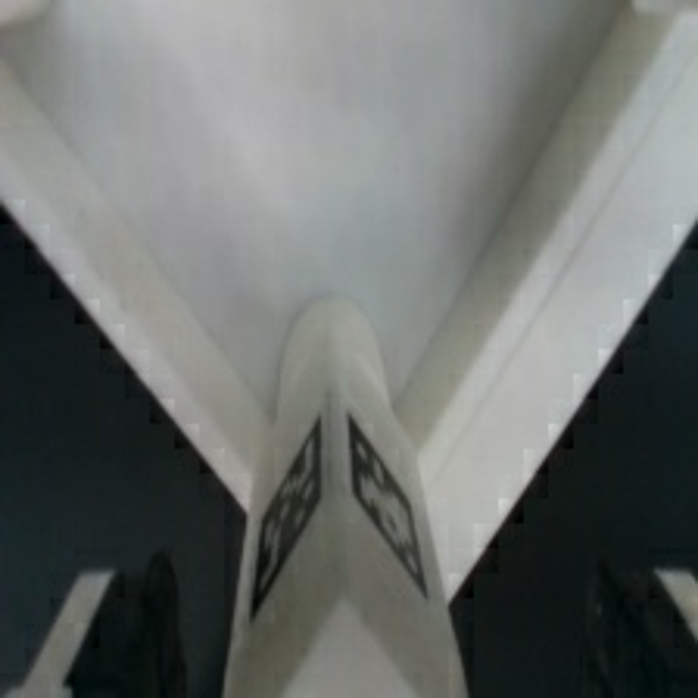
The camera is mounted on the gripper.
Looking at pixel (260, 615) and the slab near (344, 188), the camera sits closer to pixel (260, 615).
